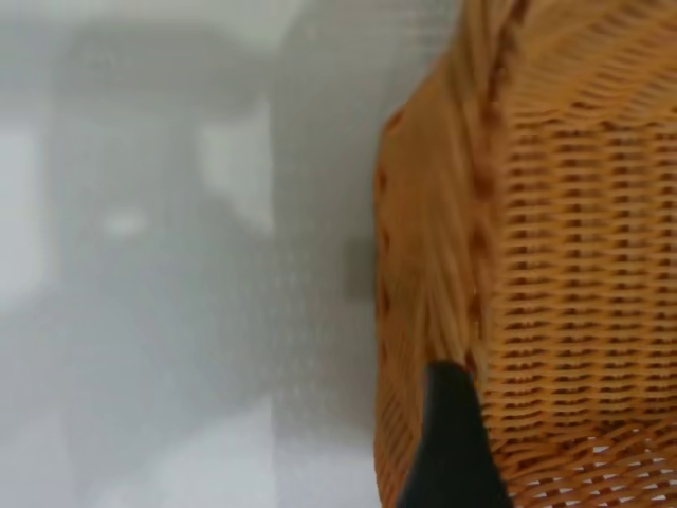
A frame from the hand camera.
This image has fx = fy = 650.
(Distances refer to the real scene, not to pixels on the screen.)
The distance from the spot at [134, 48] to the spot at [360, 269] is 103 millimeters.
distance from the spot at [585, 31] to the spot at [412, 152] is roughly 60 millimeters
The distance of the spot at [634, 429] from the spot at [574, 51] is about 127 millimeters.
The estimated depth of the spot at [134, 48] from the camera is 195 millimeters.
Relative to the camera, the spot at [360, 269] sits at a depth of 233 millimeters.
From the camera's viewpoint, the farther of the spot at [659, 261] and the spot at [585, 31] is the spot at [659, 261].
The estimated depth of the spot at [412, 152] from the camera is 166 millimeters.
